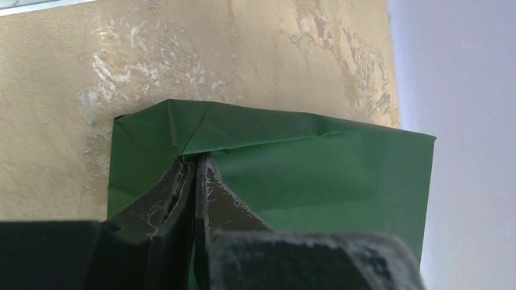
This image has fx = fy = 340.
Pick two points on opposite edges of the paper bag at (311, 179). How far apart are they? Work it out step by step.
Real size ~ 20.2 cm
Opposite edges: (111, 153), (427, 194)
Size in pixels = sqrt((427 - 111)**2 + (194 - 153)**2) = 319 px
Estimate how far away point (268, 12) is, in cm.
27.3
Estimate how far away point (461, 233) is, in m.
0.39
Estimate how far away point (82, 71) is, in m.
0.20
